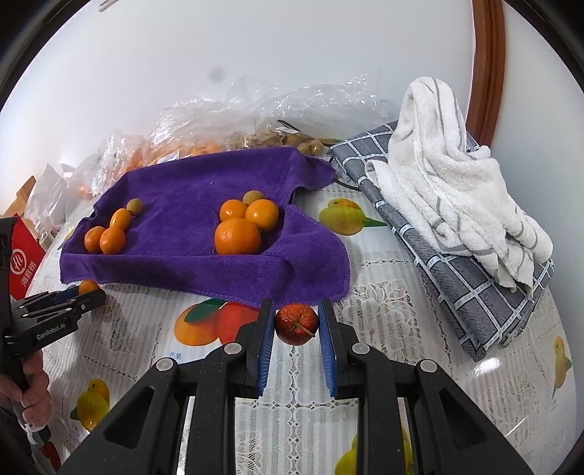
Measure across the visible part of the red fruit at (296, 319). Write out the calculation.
Actual size ≈ 2.3 cm
Edge pixels: (296, 303), (296, 346)
Size in the image = 346 - 303 = 43 px
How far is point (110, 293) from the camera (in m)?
0.19
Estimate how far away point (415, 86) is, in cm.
19.5
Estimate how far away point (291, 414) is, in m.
0.12
